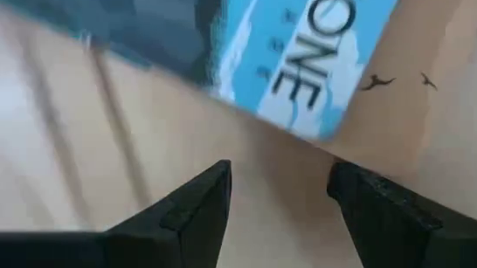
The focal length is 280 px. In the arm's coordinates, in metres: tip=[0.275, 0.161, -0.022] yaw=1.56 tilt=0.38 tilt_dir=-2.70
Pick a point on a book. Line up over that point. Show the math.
Book: at (173, 24)
Where the gripper would land: (290, 171)
Error right in the picture ≈ -0.042 m
Error up in the picture ≈ 0.056 m
Picture right, in the arm's axes = (cos(yaw), sin(yaw)) = (cos(1.56), sin(1.56)) = (0.011, 1.000)
Picture up, in the arm's axes = (-sin(yaw), cos(yaw)) = (-1.000, 0.011)
Move = error right × picture right + error up × picture up = -0.042 × (0.011, 1.000) + 0.056 × (-1.000, 0.011) = (-0.056, -0.041) m
Target = tip + move = (0.275, 0.161) + (-0.056, -0.041) = (0.219, 0.120) m
Distance to move = √((-0.056)² + (-0.041)²) = 0.069 m
Lined up already (within 0.02 m)? 0.069 ≥ 0.02, so no
